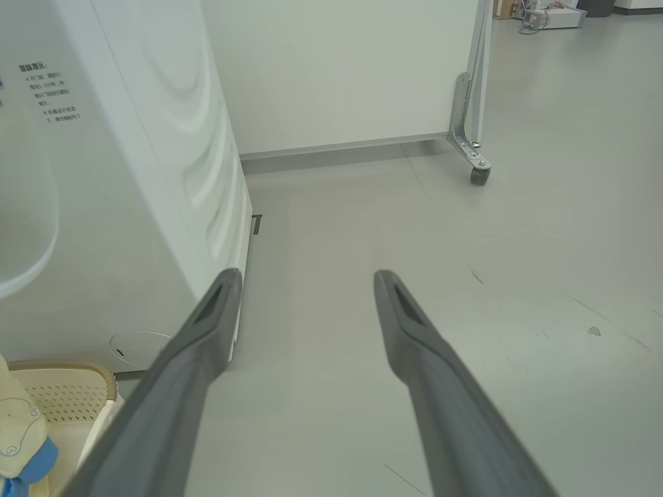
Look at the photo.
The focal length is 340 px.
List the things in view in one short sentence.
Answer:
There is a white appliance, a cream basket with cloth in it, a white panel on a wheeled metal stand, two gripper fingers, and some equipment in the background on a grey floor.
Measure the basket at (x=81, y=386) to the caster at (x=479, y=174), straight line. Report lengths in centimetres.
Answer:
95.8 centimetres.
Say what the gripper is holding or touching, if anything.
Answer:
Nothing; it's empty.
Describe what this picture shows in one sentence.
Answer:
Two dark grey gripper fingers reach out over a smooth grey floor, with a white appliance and a cream basket on the left and a white panel on a wheeled stand ahead.
